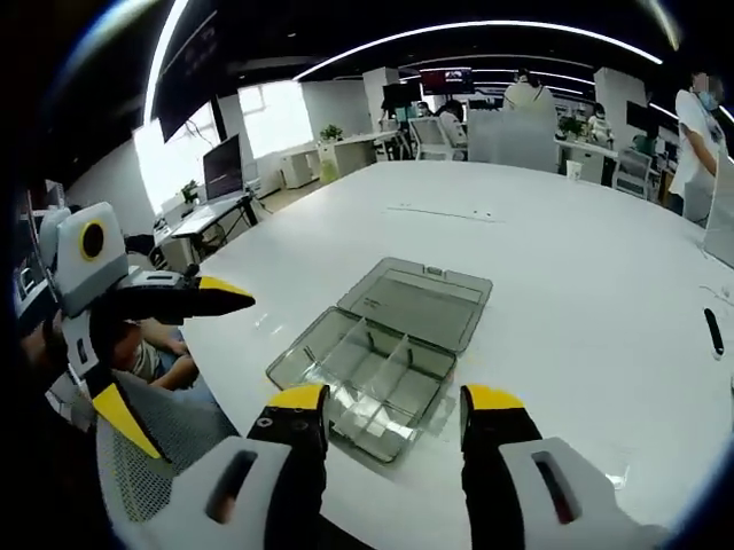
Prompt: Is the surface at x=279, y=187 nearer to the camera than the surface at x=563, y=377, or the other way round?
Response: The surface at x=563, y=377

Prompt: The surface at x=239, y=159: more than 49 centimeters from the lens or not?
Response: Yep

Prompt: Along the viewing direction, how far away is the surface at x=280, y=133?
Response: 393.6 centimeters

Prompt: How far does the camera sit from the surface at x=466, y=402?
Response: 8.8 centimeters

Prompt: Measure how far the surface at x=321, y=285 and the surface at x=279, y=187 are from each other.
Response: 483.8 centimeters

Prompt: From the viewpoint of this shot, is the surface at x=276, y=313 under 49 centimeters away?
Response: Yep

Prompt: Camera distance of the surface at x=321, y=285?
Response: 40.9 centimeters

